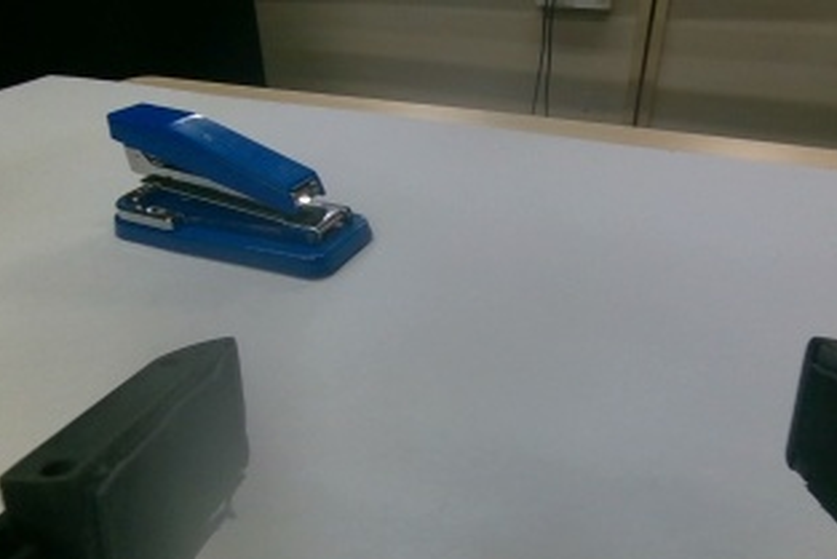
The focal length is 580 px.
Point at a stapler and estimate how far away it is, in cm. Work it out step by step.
Position in the image: (223, 204)
Opposite edges: (222, 258), (247, 140)
Size in the image = √((247 − 222)² + (258 − 140)²) = 121 px
Real size ≈ 5.7 cm
Depth = focal length × real size ÷ size in the image = 580 × 5.7 ÷ 121 = 27.3 cm
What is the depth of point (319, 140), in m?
0.408
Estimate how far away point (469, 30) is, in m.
1.387
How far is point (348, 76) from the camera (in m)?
1.531
